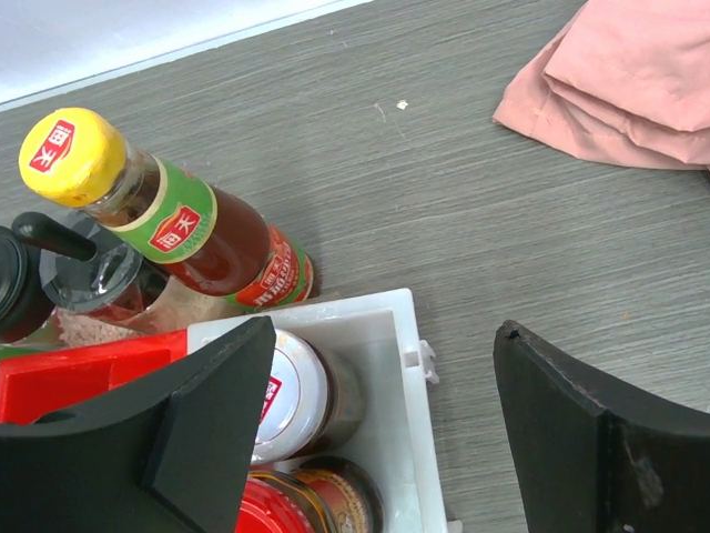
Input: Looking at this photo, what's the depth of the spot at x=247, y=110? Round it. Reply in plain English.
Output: Close to 15 in.
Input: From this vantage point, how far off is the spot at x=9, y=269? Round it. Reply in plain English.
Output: Depth: 10 in.
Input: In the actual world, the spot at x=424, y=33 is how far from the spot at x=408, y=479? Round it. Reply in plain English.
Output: Roughly 13 in.
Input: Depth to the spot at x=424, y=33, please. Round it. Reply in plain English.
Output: Depth: 15 in.
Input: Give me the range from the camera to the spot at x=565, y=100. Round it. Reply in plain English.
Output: Maybe 12 in.
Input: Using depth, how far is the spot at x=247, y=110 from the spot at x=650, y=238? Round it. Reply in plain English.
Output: About 12 in.
